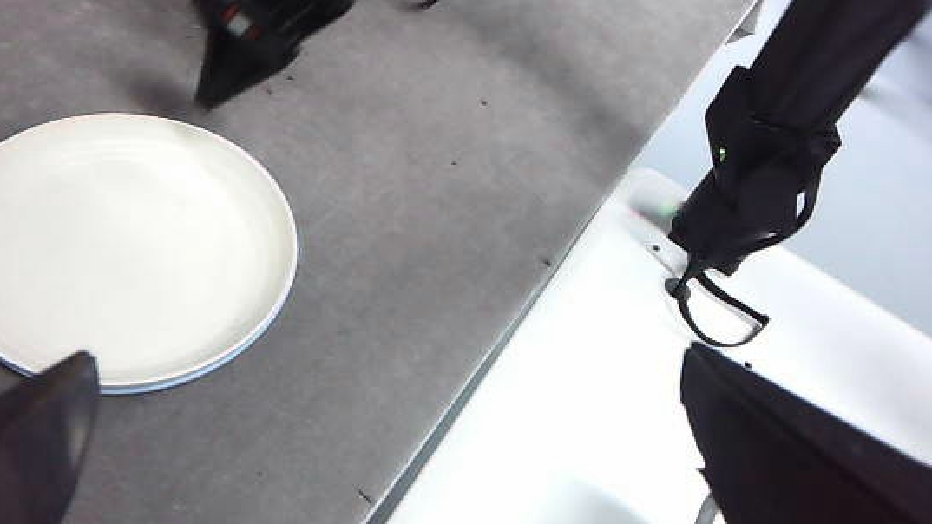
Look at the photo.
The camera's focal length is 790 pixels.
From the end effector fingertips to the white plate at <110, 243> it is 415 mm.
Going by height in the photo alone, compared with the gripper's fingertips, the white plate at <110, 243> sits higher.
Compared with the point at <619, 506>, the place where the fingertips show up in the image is higher.
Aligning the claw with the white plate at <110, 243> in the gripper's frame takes 179 mm left and 141 mm down.
